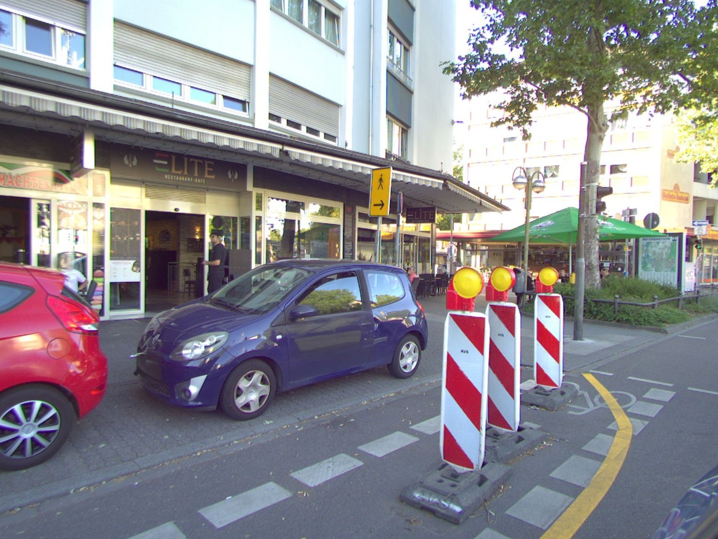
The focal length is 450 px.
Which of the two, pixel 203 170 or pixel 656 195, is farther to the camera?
pixel 656 195

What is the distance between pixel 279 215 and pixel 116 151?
157 inches

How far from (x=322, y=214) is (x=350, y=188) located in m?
1.62

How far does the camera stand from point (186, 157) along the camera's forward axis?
378 inches

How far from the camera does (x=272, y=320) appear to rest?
4.37m

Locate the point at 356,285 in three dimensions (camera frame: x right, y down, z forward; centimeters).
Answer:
(-3, 19, 554)

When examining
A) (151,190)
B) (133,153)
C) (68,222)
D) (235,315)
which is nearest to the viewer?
(235,315)

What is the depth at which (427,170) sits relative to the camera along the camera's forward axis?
38.3 ft

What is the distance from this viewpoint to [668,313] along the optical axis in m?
10.7

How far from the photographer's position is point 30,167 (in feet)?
25.2

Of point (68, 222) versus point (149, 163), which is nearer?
point (68, 222)

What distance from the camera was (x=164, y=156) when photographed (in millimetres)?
9267

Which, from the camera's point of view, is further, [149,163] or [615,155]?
[615,155]

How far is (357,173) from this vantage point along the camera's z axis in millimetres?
12101

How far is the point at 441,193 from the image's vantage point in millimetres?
16125

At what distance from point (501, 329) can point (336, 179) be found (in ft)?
20.1

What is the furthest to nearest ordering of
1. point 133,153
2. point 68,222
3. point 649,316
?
point 649,316 → point 133,153 → point 68,222

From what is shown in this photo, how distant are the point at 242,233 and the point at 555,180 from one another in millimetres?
27420

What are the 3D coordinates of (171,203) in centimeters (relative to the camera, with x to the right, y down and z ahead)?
(-429, -145, 1007)

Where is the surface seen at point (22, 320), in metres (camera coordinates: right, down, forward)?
(-2.39, 0.35, 3.11)

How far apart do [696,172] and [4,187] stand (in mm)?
40752

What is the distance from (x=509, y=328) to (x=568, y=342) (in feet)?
5.63

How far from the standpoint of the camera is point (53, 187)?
26.1 feet
